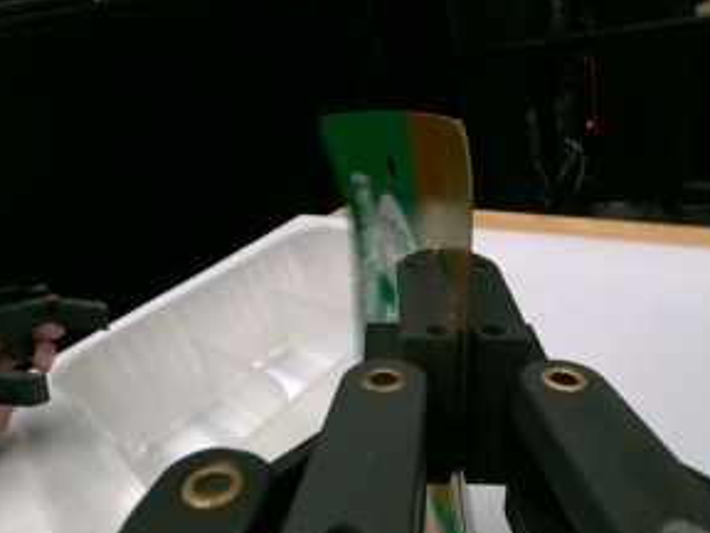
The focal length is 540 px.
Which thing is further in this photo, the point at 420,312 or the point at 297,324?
the point at 297,324

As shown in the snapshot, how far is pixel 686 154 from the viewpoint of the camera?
1.498 metres

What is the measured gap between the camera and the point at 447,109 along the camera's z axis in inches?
60.69

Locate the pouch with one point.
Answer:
[410,210]

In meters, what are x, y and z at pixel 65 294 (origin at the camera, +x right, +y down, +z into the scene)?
(-0.649, 0.064, 1.254)

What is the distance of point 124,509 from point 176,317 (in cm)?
13.4

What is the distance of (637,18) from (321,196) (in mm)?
1117

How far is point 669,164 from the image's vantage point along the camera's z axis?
61.71 inches

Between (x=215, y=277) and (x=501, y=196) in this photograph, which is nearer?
(x=215, y=277)

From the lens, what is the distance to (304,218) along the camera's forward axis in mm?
795

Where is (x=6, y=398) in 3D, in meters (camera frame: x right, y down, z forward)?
(-0.219, 0.083, 0.353)

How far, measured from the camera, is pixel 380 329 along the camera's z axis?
0.328ft

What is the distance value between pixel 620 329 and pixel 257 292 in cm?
28.7

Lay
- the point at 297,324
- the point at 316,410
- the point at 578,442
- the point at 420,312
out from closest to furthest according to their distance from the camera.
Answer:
the point at 578,442 < the point at 420,312 < the point at 316,410 < the point at 297,324

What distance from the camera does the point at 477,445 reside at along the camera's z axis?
0.081m

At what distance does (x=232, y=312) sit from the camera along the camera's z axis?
443 millimetres

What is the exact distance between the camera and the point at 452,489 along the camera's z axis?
0.085 m

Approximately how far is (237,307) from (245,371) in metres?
0.087
